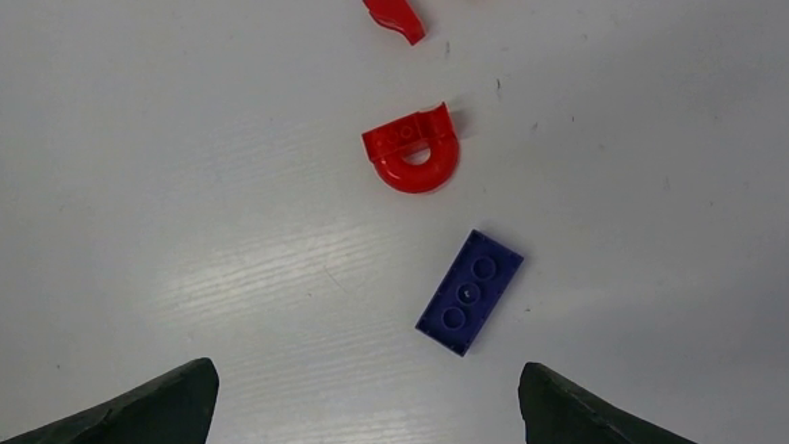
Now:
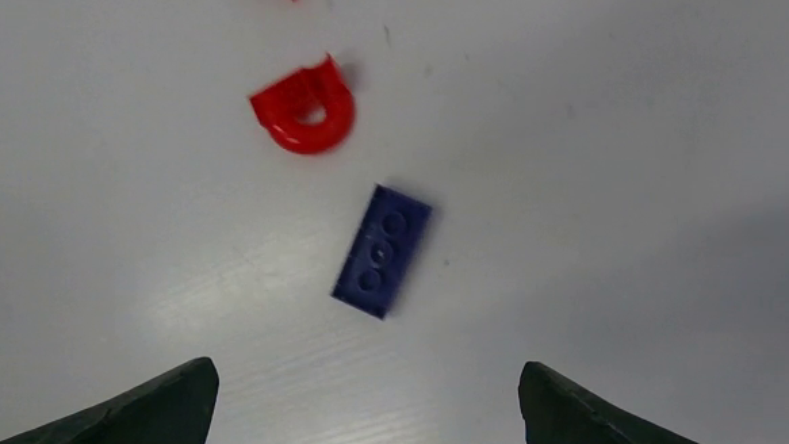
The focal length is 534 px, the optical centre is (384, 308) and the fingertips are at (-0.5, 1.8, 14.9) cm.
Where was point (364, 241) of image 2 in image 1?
[453, 281]
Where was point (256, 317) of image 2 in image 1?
[338, 336]
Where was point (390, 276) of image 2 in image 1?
[474, 317]
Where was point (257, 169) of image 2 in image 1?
[357, 200]
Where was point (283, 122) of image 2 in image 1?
[390, 160]
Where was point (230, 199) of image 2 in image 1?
[328, 224]
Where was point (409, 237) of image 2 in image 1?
[497, 282]
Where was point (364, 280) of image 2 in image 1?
[449, 317]
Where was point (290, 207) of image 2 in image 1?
[384, 239]
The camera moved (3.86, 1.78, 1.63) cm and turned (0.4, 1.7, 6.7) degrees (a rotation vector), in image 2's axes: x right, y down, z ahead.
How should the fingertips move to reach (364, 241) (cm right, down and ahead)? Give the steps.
Match in image 1: (453, 281)
Lens distortion: small
Corrected for the turn = (453, 281) rotated by (-0.4, -1.7, -6.7) degrees = (434, 278)
Parallax in x = 434 - 364 = 70 px
Pixels from centre = 434 - 384 = 50 px
Depth = (focal length * move right - pixels from centre * move ahead) / parallax = (534 * 3.86 - 50 * 1.63) / 70 = (2061.24 - 81.5) / 70 = 1979.74 / 70 = 28.3 cm
Right of the camera = (x - centre x) * depth / focal length = (364 - 384) * 28.3 / 534 = -1.1 cm
Down from the camera = (y - centre y) * depth / focal length = (241 - 308) * 28.3 / 534 = -3.6 cm
Offset = (right, down, depth) - fingertips = (-1.1, -3.6, 28.3) - (-0.5, 1.8, 14.9) = (-0.6, -5.4, 13.4) cm
If I closed now, would that point be between the fingertips? no
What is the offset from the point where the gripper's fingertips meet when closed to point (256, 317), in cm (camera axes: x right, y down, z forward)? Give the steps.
Match in image 1: (338, 336)
Lens distortion: small
Corrected for the turn = (338, 336) rotated by (-0.4, -1.7, -6.7) degrees = (326, 346)
Parallax in x = 326 - 256 = 70 px
Pixels from centre = 326 - 384 = -58 px
Depth = (focal length * move right - pixels from centre * move ahead) / parallax = (534 * 3.86 - (-58) * 1.63) / 70 = (2061.24 - (-94.54)) / 70 = 2155.78 / 70 = 30.8 cm
Right of the camera = (x - centre x) * depth / focal length = (256 - 384) * 30.8 / 534 = -7.4 cm
Down from the camera = (y - centre y) * depth / focal length = (317 - 308) * 30.8 / 534 = 0.5 cm
Offset = (right, down, depth) - fingertips = (-7.4, 0.5, 30.8) - (-0.5, 1.8, 14.9) = (-6.9, -1.3, 15.9) cm
If I closed now, would that point be between the fingertips? no
